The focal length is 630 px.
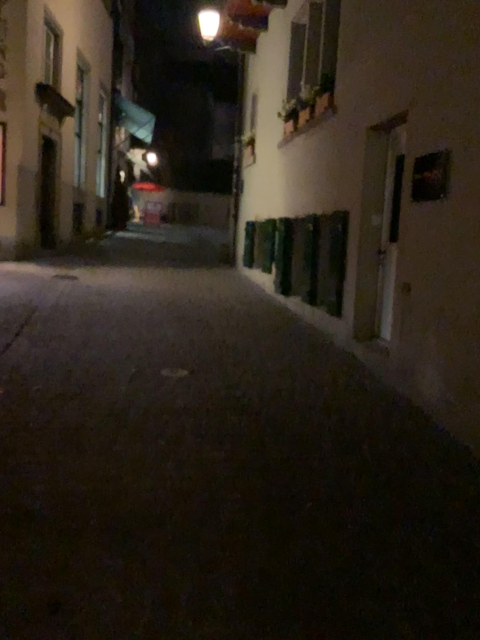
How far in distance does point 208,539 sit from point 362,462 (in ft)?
3.54

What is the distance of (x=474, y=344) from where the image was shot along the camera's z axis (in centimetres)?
360

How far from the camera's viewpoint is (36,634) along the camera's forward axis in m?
1.85

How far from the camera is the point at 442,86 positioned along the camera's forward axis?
3.97 m

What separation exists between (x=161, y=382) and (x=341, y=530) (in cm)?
203

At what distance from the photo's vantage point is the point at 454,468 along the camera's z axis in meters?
3.13

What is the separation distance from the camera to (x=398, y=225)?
188 inches

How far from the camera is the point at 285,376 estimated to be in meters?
4.63

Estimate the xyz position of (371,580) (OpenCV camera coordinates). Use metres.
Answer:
(0.45, 0.89, 2.20)

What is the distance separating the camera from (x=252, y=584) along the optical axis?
2144 millimetres

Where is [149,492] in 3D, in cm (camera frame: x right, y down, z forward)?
(-39, 74, 274)

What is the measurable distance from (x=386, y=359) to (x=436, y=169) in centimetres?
152

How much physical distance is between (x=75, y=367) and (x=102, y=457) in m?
1.51

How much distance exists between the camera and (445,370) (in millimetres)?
3882

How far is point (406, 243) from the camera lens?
459 centimetres

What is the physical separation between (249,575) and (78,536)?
0.66 meters

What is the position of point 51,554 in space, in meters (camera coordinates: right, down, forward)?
(-0.66, 0.83, 2.25)
